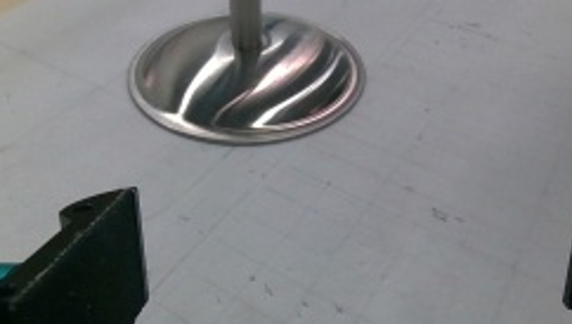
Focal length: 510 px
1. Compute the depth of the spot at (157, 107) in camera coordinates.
Its depth is about 29.8 cm.
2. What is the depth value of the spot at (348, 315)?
Around 20.5 cm.
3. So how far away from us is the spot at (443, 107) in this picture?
Approximately 31.1 cm.
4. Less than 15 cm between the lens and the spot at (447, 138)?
no
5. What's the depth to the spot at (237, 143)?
28.2 cm or so.
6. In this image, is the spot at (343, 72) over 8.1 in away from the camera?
yes
